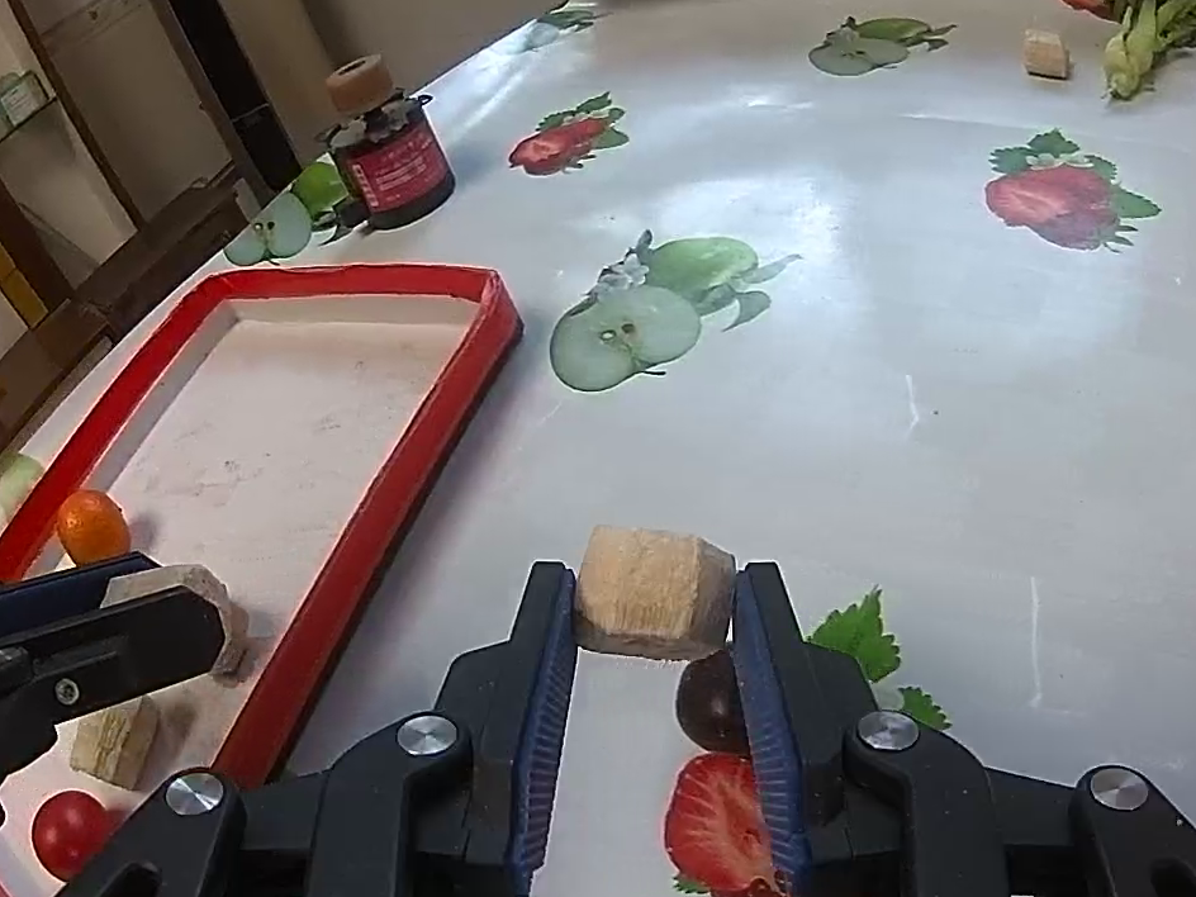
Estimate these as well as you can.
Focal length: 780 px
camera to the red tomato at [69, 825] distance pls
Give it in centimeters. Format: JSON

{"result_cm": 16.1}

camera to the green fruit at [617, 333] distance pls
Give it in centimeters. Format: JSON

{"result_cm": 29.5}

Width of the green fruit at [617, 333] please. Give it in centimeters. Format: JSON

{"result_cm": 5.7}

